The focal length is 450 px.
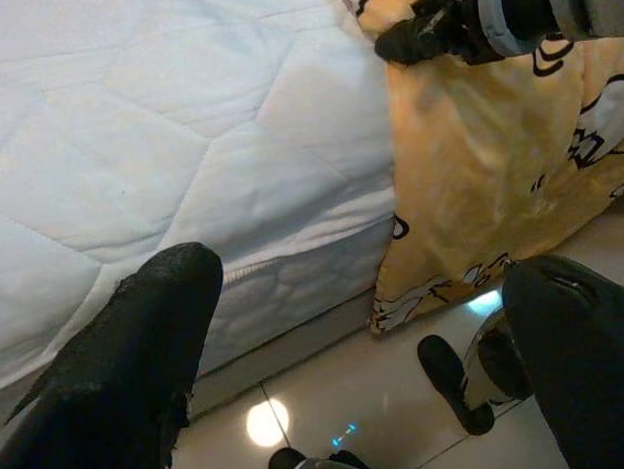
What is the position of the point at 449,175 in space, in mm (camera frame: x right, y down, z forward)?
(115, -49, 370)

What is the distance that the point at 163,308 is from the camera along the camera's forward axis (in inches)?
2.86

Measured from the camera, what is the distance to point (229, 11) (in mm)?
347

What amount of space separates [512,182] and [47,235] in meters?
0.380

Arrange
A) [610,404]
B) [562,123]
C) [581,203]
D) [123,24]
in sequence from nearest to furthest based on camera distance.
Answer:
1. [610,404]
2. [123,24]
3. [562,123]
4. [581,203]

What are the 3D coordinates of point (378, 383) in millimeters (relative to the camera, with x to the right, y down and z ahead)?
(118, 268, 797)

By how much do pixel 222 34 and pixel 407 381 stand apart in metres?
0.665

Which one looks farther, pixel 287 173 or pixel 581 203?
pixel 581 203

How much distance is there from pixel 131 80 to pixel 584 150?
1.400ft

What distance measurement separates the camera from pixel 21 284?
0.940 ft

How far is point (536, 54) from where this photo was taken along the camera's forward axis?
0.348m

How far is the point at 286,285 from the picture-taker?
16.46 inches

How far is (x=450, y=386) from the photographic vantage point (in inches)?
30.27

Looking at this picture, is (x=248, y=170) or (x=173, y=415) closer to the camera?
(x=173, y=415)

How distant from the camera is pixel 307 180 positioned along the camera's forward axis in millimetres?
333

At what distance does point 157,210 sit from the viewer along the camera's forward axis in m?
0.304

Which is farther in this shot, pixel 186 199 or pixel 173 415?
pixel 186 199

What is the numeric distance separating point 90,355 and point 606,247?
100.1 cm

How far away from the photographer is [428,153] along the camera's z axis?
0.352 meters

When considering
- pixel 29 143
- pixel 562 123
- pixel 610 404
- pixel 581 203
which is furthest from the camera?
pixel 581 203

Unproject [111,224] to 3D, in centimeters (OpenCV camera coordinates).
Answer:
(-13.2, -0.7, 29.8)

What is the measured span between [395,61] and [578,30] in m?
0.129

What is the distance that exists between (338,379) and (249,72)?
608 mm
